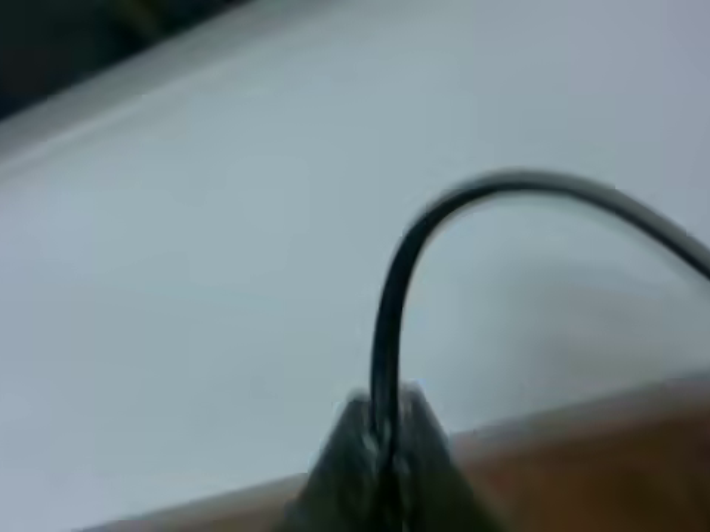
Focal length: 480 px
Looking through the camera, point (283,183) is about 294 mm away.
Comparing point (340,387) with point (664,149), the object at greater depth is point (340,387).
Taking depth into account, point (52,356) and point (664,149) are 452 mm apart.
In the real scene, point (261,34) and point (293,182) are separated by 83 mm, point to point.
The estimated depth of point (293,182) from the camera is 293 mm.
Measured from the camera, the closer of point (261,34) and point (52,356) is point (261,34).
